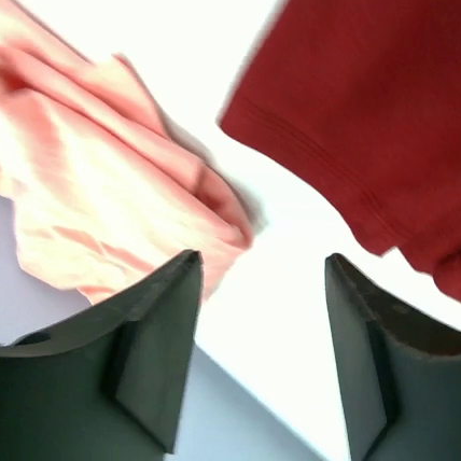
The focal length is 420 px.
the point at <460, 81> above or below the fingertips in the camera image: above
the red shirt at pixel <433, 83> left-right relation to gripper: right
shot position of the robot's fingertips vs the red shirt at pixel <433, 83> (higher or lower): lower
